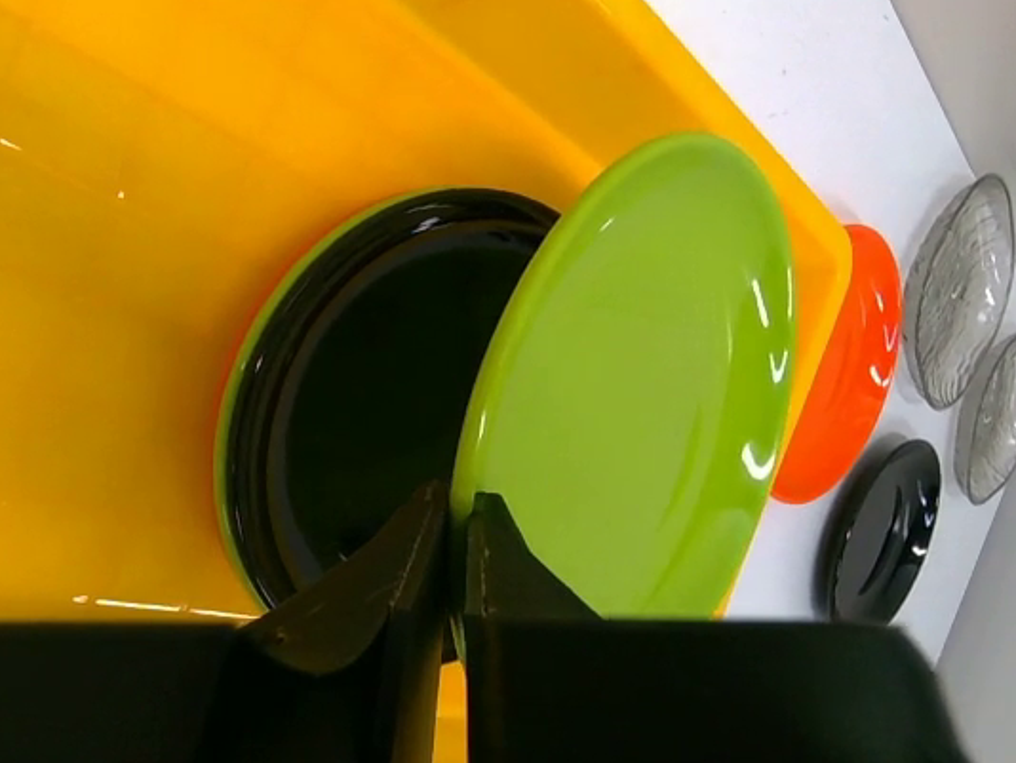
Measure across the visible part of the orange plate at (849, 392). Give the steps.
Real span ≈ 14.4 cm
Edge pixels: (814, 500), (886, 245)
Apparent span = √((886 − 814)² + (500 − 245)²) = 265 px
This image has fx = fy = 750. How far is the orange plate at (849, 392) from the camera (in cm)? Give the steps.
Distance = focal length × real span ÷ apparent span = 750 × 14.4 ÷ 265 = 40.8 cm
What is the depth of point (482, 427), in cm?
13.3
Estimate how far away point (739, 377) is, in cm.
22.4
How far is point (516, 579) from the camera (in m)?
0.096
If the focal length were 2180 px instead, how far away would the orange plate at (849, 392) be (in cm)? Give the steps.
Distance = focal length × real span ÷ apparent span = 2180 × 14.4 ÷ 265 = 118.5 cm
